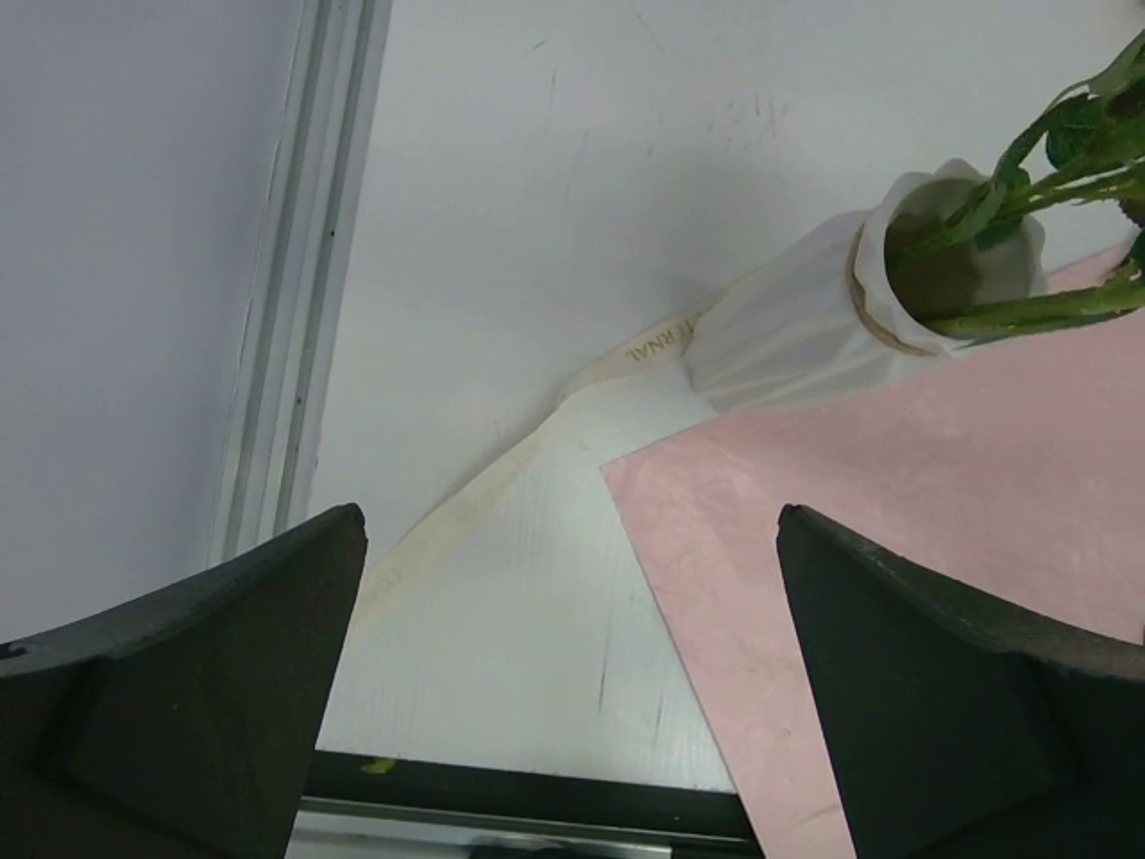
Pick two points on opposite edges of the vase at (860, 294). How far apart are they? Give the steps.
Real size ≈ 7.2 cm
Edges: (819, 225), (909, 376)
Apparent size = √((909 - 819)² + (376 - 225)²) = 176 px
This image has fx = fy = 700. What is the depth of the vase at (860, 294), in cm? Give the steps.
Distance from the camera = focal length × real size / apparent size = 700 × 7.2 / 176 = 28.6 cm
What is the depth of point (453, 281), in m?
0.470
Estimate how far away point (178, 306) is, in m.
0.424
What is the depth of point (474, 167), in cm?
47.5
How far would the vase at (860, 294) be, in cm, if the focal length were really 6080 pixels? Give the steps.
Distance from the camera = focal length × real size / apparent size = 6080 × 7.2 / 176 = 248.7 cm
